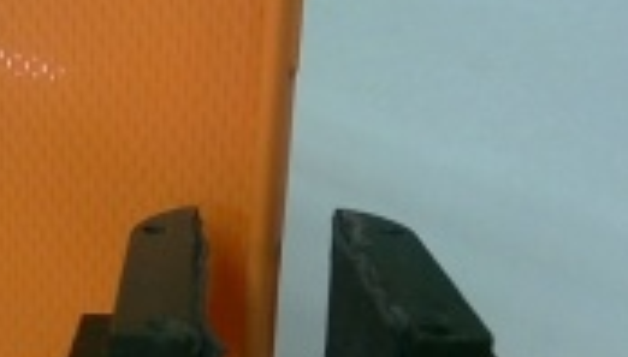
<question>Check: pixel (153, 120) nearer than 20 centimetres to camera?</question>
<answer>yes</answer>
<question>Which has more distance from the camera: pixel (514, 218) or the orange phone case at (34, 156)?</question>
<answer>pixel (514, 218)</answer>
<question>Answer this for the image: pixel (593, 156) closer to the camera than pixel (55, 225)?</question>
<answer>no</answer>
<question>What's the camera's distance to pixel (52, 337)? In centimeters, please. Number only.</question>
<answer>9.7</answer>
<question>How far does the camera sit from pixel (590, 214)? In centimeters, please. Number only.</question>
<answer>25.2</answer>
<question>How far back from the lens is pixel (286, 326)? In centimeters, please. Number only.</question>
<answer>22.9</answer>
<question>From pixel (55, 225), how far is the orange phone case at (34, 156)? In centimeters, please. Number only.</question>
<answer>0.9</answer>
